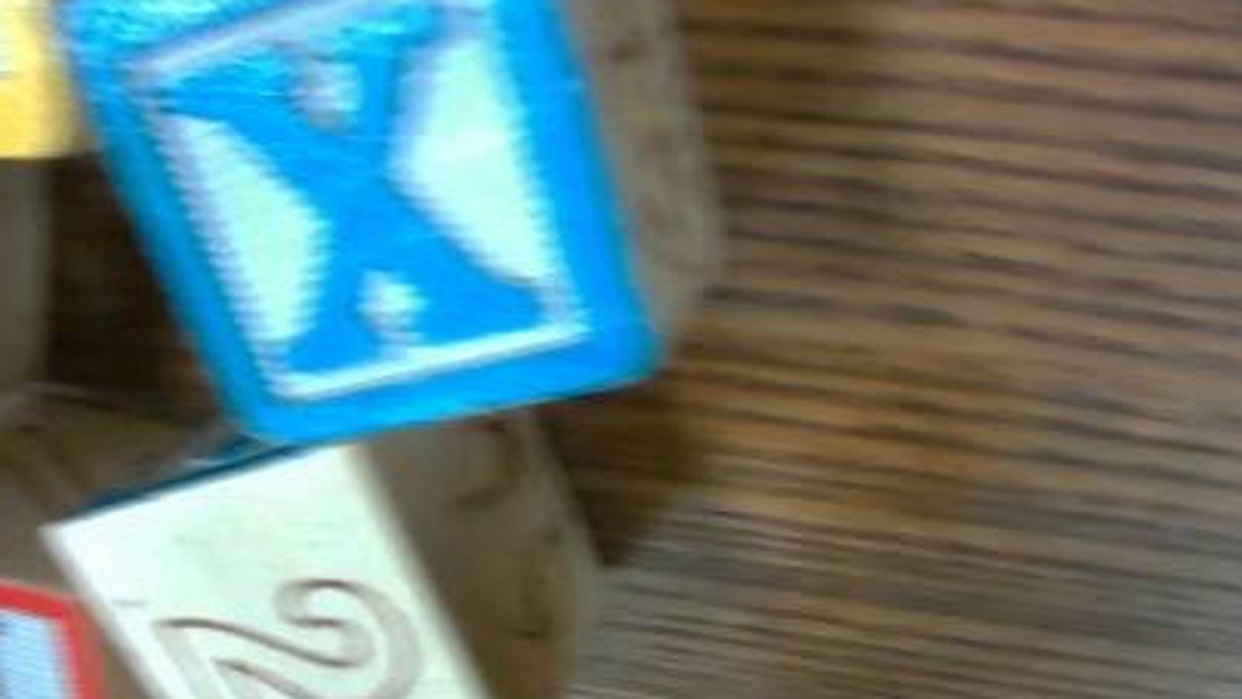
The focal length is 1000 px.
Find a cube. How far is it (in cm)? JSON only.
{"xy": [343, 589], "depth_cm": 7.4}
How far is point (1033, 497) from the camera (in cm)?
9.4
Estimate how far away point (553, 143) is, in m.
0.057
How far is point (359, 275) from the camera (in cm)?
6.2
